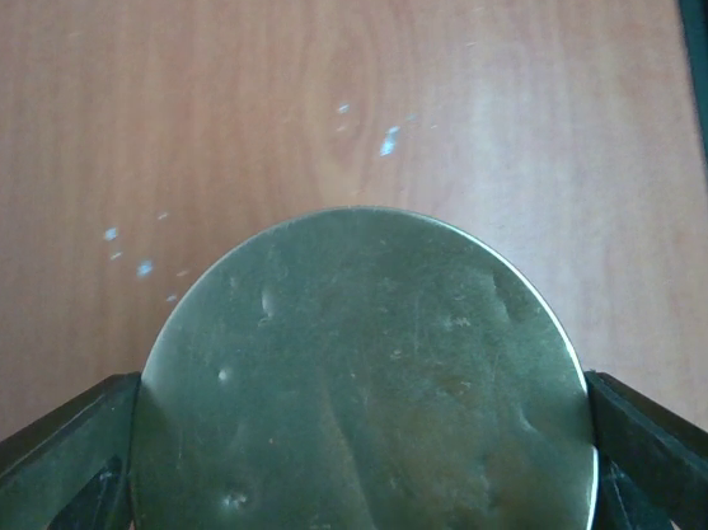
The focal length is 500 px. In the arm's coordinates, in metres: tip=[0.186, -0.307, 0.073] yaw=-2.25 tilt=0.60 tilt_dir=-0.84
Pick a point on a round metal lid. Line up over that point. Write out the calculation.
Round metal lid: at (361, 371)
Going straight down, the gripper lands at: (358, 406)
Gap right in the image ≈ 0.000 m
Gap up in the image ≈ 0.008 m
Image right, in the arm's axes = (cos(yaw), sin(yaw)) = (cos(-2.25), sin(-2.25)) = (-0.628, -0.778)
Image up, in the arm's axes = (-sin(yaw), cos(yaw)) = (0.778, -0.628)
Move = gap right × image right + gap up × image up = 0.000 × (-0.628, -0.778) + 0.008 × (0.778, -0.628) = (0.006, -0.005) m
Target = tip + move = (0.186, -0.307) + (0.006, -0.005) = (0.192, -0.312) m
Length of the move = √(0.006² + (-0.005)²) = 0.008 m
Lined up already (within 0.02 m)? 0.008 < 0.02, so yes
